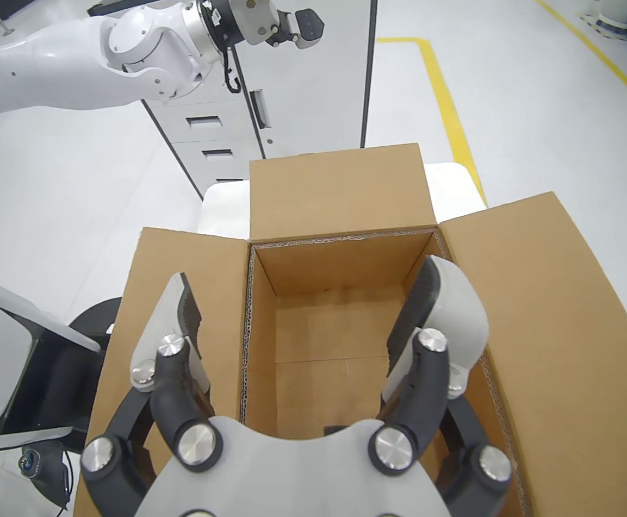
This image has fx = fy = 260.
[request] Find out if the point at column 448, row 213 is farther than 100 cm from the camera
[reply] no
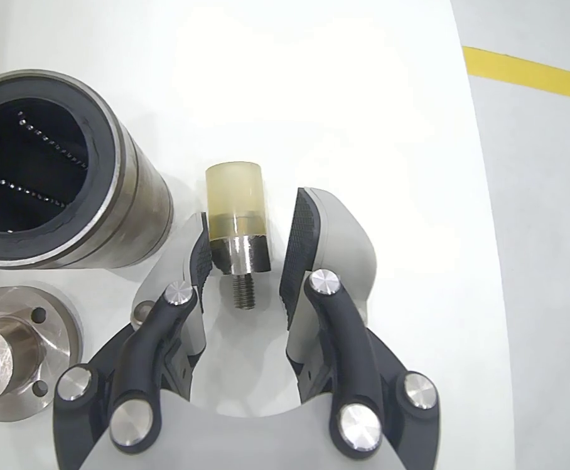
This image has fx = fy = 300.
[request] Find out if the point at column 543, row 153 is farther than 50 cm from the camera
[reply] yes
